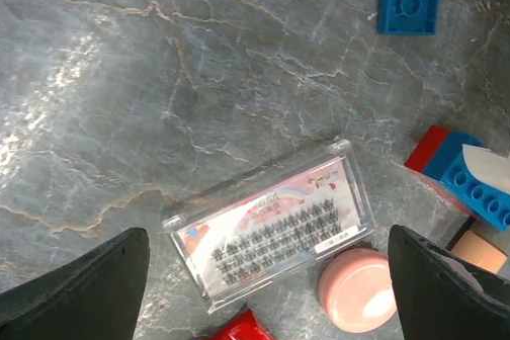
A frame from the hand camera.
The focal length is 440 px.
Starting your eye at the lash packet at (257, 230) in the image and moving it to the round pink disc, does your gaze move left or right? right
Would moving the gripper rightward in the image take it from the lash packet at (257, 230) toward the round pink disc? yes
